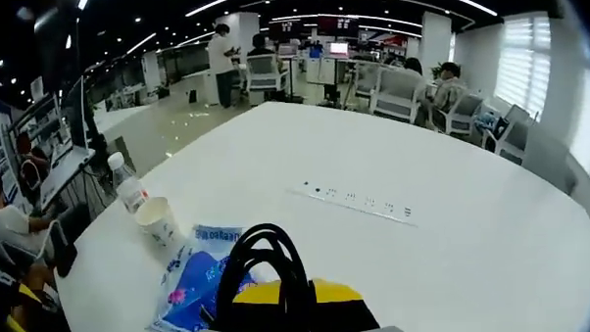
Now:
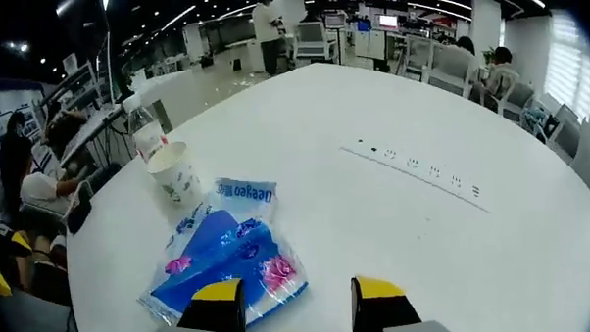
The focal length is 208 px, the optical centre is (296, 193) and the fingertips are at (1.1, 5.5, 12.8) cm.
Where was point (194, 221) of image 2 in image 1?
[180, 261]
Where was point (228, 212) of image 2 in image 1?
[207, 252]
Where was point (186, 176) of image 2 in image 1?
[170, 226]
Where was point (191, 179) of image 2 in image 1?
[174, 228]
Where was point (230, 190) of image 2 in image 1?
[206, 234]
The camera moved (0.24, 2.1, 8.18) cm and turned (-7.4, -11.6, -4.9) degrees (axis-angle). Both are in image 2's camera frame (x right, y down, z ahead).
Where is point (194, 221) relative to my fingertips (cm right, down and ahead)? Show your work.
Match in image 1: (180, 261)
Lens distortion: too large to triangulate
Depth by eye ≈ 25.3 cm
Right of the camera ≈ -13.7 cm
Down from the camera ≈ 3.9 cm
From the fingertips = (right, down, depth) - fingertips = (-13.7, 3.9, 25.3) - (1.1, 5.5, 12.8) = (-14.8, -1.6, 12.5) cm
Between the fingers? no
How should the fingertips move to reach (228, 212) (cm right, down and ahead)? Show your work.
Match in image 1: (207, 252)
Lens distortion: too large to triangulate
Depth by eye ≈ 25.7 cm
Right of the camera ≈ -8.7 cm
Down from the camera ≈ 2.4 cm
From the fingertips = (right, down, depth) - fingertips = (-8.7, 2.4, 25.7) - (1.1, 5.5, 12.8) = (-9.8, -3.1, 12.9) cm
Between the fingers? no
